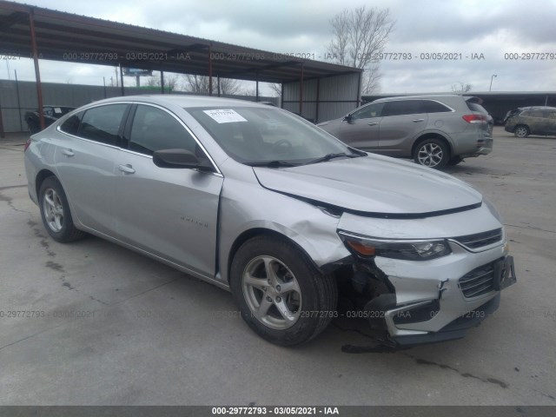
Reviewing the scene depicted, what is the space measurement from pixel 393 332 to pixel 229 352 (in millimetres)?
1055

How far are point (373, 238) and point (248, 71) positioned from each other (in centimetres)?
2153

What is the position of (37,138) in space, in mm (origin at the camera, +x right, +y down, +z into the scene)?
(-2749, -800, 4715)

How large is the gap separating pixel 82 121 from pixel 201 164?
2102 millimetres

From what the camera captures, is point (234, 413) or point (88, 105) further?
point (88, 105)

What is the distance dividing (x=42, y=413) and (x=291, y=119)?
9.87 ft

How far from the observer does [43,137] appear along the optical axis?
4652mm

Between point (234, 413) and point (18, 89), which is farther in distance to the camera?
point (18, 89)

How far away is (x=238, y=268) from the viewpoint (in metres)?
2.75

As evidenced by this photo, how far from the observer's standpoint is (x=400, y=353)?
2.69 meters

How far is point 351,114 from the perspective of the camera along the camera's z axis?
1034 cm

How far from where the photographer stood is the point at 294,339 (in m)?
2.59

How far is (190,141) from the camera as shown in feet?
10.3

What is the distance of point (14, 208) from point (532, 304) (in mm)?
6545

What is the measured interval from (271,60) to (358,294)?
17064 millimetres

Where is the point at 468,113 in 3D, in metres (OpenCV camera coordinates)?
(4.17, -2.08, 9.02)

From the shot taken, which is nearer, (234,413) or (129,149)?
(234,413)

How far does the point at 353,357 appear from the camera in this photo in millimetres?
2615

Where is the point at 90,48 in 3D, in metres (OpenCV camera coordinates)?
(-7.67, -6.57, 16.89)

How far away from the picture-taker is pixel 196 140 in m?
3.09

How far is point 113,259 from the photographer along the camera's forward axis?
4148 millimetres

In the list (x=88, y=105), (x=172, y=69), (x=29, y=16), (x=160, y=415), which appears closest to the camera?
(x=160, y=415)

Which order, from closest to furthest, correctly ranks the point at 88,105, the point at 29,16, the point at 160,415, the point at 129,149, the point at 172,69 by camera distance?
the point at 160,415, the point at 129,149, the point at 88,105, the point at 29,16, the point at 172,69
